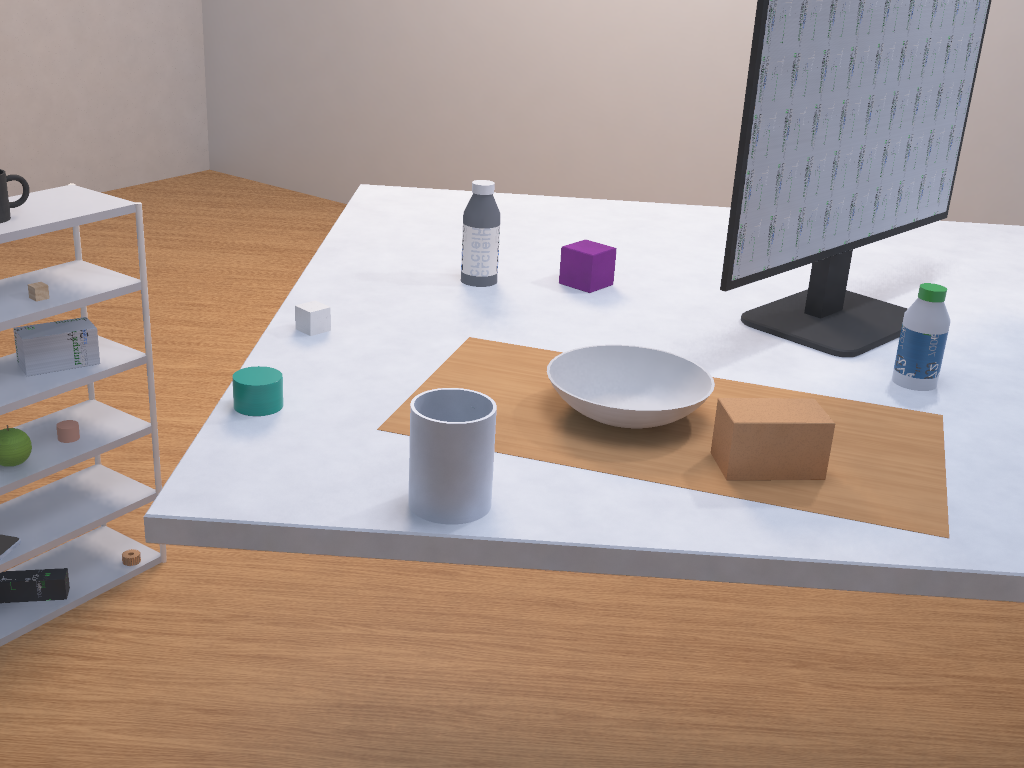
- Find which of the monitor at pixel (x=845, y=152) and the point at (x=226, y=597) lies farther from the camera.
- The point at (x=226, y=597).
- The mug at pixel (x=451, y=455) and the monitor at pixel (x=845, y=152): distance? A rough figure will do.
- 0.7 metres.
- In terms of distance from the camera, does the bottle at pixel (x=922, y=340) exceed the point at (x=721, y=517)?
- Yes.
- How far is the mug at pixel (x=451, y=455) from me, looking through this camera? A rough figure will do.
- 1.0 metres.
- Which one's nearer, the point at (x=472, y=125) or the point at (x=801, y=493)?
- The point at (x=801, y=493).
- Is the point at (x=349, y=756) at less than 0.8 metres from the camera?
- No.
- Work out how far the point at (x=109, y=662) is from the camera's viewpoint. A rough figure will do.
- 2.1 metres.
